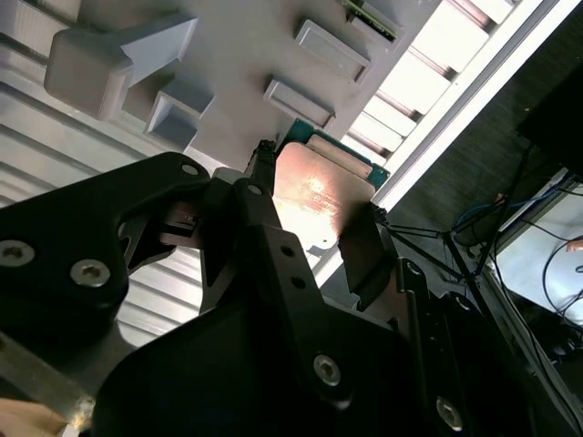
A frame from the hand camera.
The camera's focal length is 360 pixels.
Prompt: If you measured from the camera, would the surface at (231, 271) or the surface at (323, 172) be closer?
Response: the surface at (231, 271)

Prompt: Please give distance of the surface at (236, 31) from the surface at (328, 338).
Response: 25.5 cm

Prompt: So how far away from us is the surface at (328, 338) in this picture?
Response: 6.8 cm

Prompt: checking depth order, the surface at (68, 238) or the surface at (236, 31) nearer the camera?
Response: the surface at (68, 238)

Prompt: Need depth of the surface at (20, 377) from the camera.
Response: 5.8 cm

Prompt: What's the distance to the surface at (158, 388) from the camera position?
Response: 5.5 cm

Prompt: How far from the surface at (20, 377) is the surface at (68, 238)?
Response: 2.4 cm

